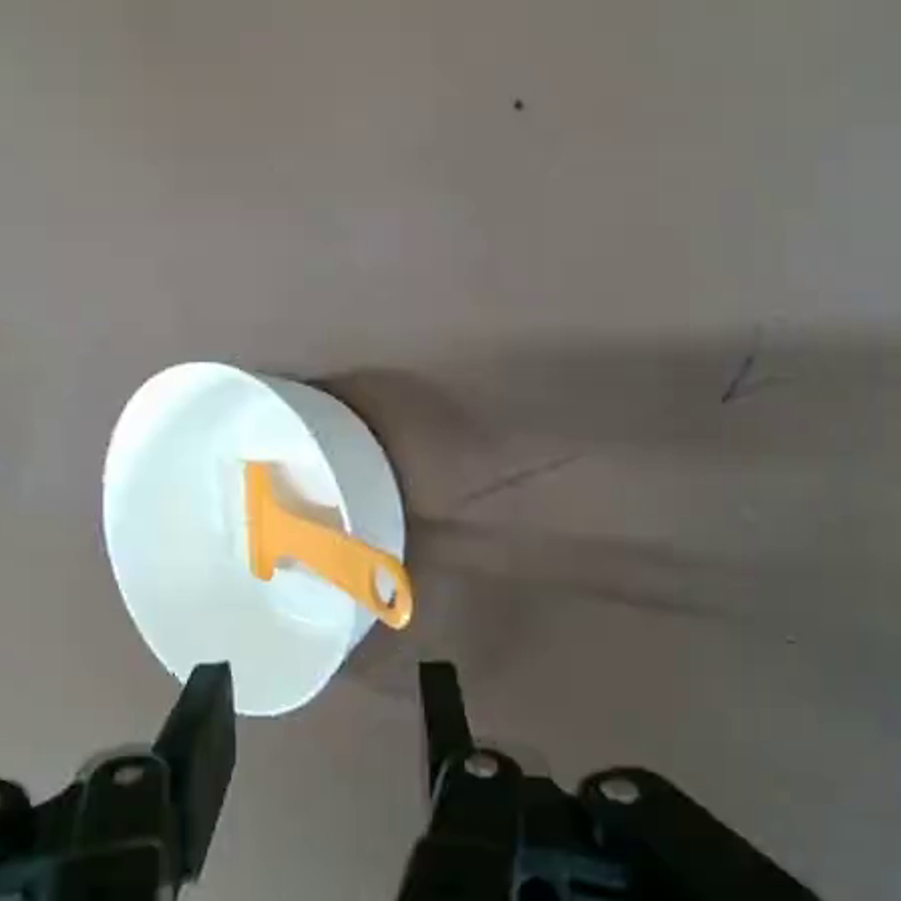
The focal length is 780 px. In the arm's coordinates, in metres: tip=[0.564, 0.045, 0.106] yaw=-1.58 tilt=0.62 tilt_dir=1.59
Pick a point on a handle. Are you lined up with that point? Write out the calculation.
Handle: pixel (342, 560)
Where the gripper would land, going straight down: (543, 560)
Error right in the picture ≈ -0.041 m
Error up in the picture ≈ 0.006 m
Picture right, in the arm's axes = (cos(yaw), sin(yaw)) = (cos(-1.58), sin(-1.58)) = (-0.009, -1.000)
Picture up, in the arm's axes = (-sin(yaw), cos(yaw)) = (1.000, -0.009)
Move = error right · picture right + error up · picture up = -0.041 · (-0.009, -1.000) + 0.006 · (1.000, -0.009) = (0.006, 0.041) m
Goal = tip + move = (0.564, 0.045) + (0.006, 0.041) = (0.570, 0.086) m
Length of the move = √(0.006² + 0.041²) = 0.041 m
Lined up (within 0.02 m)? 0.041 ≥ 0.02, so no
